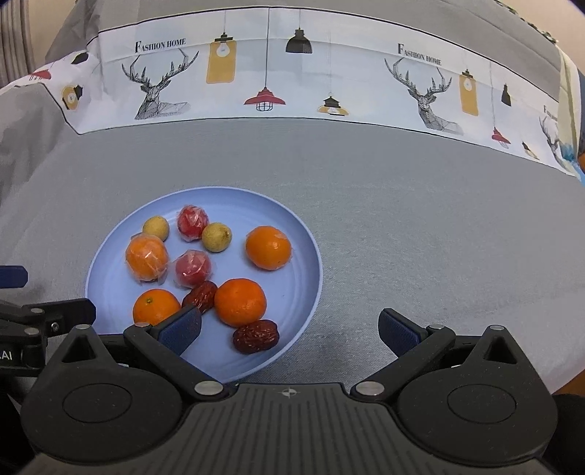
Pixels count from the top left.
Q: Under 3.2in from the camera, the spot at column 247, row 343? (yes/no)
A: No
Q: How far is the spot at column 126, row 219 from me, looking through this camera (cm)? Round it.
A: 24cm or so.
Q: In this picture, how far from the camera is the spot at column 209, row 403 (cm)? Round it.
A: I'd estimate 5cm.
